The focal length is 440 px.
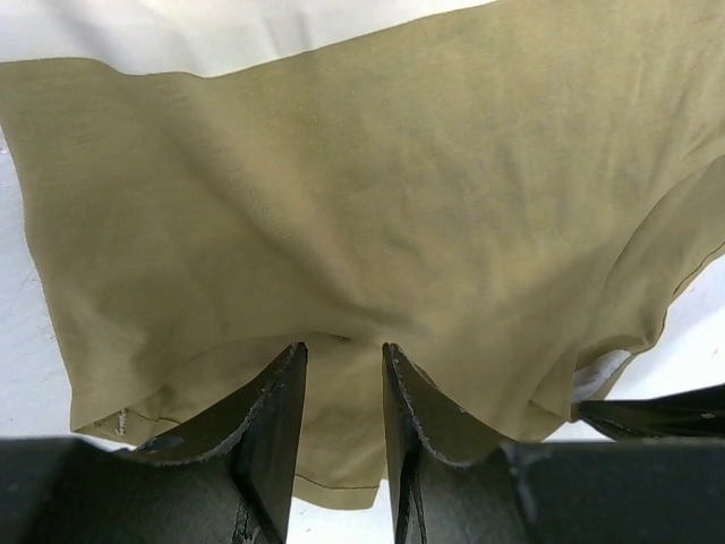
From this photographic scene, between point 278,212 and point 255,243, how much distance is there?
0.040ft

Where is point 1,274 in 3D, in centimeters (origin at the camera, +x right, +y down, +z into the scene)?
(-9.3, 0.0, 11.0)

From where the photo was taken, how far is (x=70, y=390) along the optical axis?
0.426 ft

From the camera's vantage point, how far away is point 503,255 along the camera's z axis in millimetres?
177

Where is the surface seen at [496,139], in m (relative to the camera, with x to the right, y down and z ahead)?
(0.045, -0.048, 0.154)

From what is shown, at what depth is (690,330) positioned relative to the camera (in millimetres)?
273

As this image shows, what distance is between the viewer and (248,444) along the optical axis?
0.229ft

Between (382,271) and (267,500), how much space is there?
90 mm

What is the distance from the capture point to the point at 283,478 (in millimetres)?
101

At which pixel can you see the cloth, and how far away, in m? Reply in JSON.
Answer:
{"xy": [363, 194], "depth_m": 0.143}

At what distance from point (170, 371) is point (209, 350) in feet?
0.04

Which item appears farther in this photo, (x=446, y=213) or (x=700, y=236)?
(x=700, y=236)

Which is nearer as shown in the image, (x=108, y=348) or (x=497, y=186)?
(x=108, y=348)

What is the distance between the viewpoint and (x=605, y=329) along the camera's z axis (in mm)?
228

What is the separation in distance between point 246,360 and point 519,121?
0.13 metres

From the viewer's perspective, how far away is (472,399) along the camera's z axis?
207mm

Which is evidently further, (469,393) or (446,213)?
(469,393)

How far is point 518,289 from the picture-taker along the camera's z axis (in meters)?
0.19
